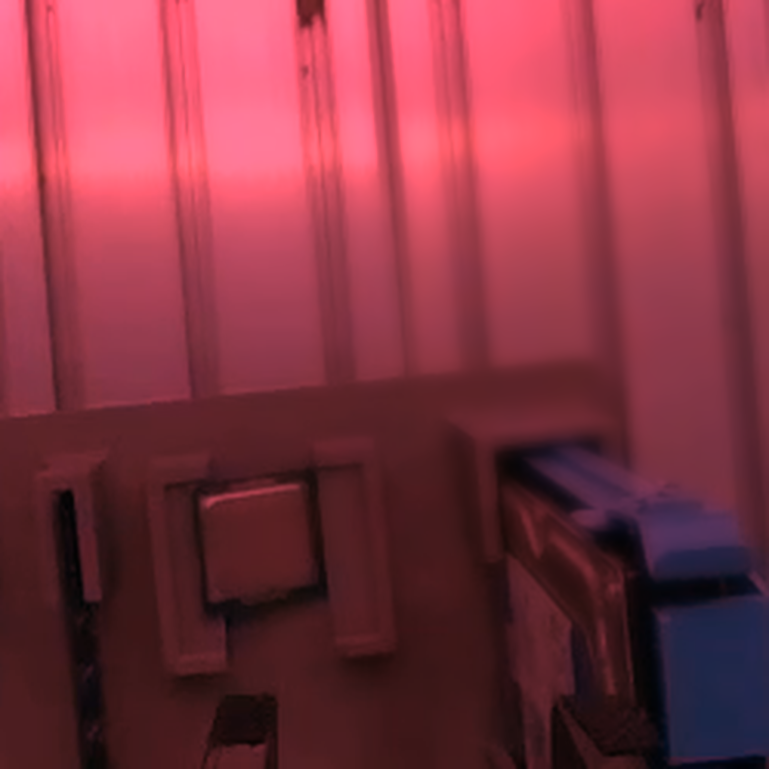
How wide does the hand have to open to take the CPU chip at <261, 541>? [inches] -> 1.2 inches
